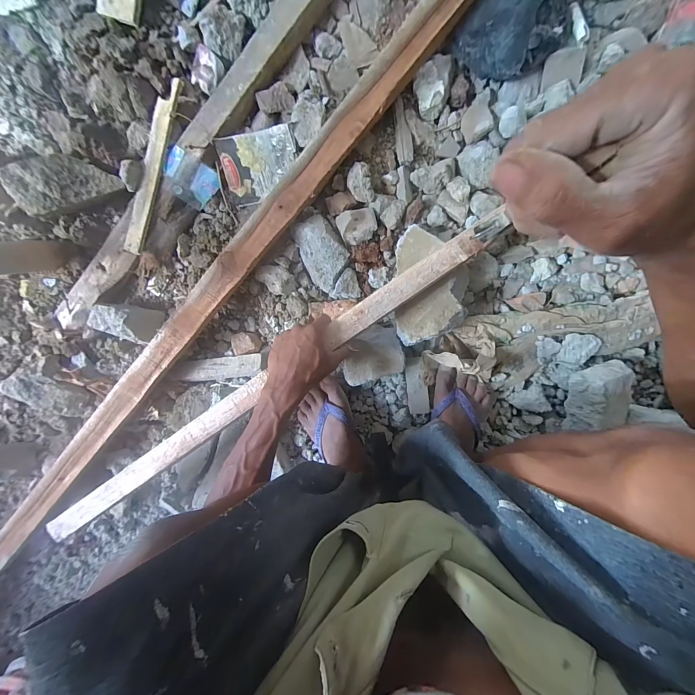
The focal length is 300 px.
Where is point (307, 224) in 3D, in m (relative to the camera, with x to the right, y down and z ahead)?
(-0.072, -0.220, 0.530)

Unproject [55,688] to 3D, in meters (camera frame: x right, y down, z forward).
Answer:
(-0.140, 0.163, 0.141)

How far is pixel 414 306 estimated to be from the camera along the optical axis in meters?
0.51

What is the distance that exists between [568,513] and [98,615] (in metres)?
0.28

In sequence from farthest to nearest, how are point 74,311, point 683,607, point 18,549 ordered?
point 18,549 > point 74,311 > point 683,607

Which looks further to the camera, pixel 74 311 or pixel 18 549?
pixel 18 549

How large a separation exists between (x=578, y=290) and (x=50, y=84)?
3.349 feet

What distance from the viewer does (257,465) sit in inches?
15.37

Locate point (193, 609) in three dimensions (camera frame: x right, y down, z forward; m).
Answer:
(-0.091, 0.154, 0.174)

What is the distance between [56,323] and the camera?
0.60m

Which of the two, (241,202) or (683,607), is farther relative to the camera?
(241,202)

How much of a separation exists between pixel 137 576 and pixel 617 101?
1.094 feet

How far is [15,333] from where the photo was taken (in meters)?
0.60

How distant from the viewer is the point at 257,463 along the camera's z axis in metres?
0.39

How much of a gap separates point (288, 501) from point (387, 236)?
0.47 metres

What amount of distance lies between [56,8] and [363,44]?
510mm

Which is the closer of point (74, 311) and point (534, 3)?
point (534, 3)

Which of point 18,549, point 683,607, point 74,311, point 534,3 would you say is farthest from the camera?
point 18,549

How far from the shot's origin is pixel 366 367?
55.5 cm

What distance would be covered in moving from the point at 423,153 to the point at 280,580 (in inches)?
25.69

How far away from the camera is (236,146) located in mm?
512

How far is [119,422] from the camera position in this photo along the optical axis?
1.973 feet

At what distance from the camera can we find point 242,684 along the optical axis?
0.17 meters
